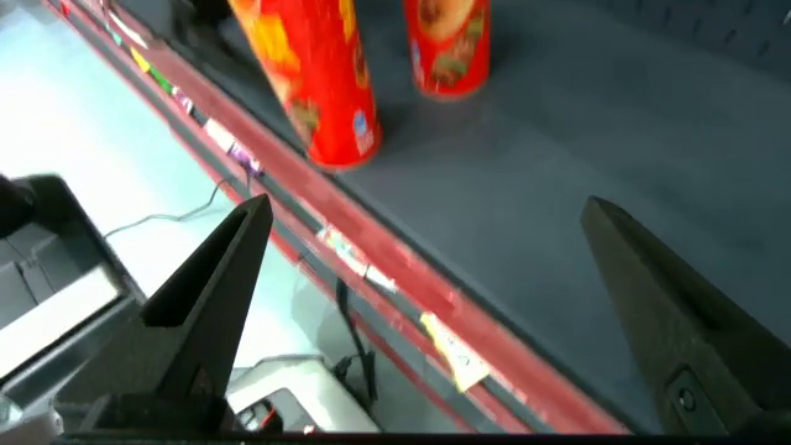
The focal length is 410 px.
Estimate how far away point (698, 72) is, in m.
0.320
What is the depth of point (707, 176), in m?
0.277
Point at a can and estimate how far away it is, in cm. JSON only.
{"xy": [449, 24], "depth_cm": 27.6}
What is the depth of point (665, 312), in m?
0.084
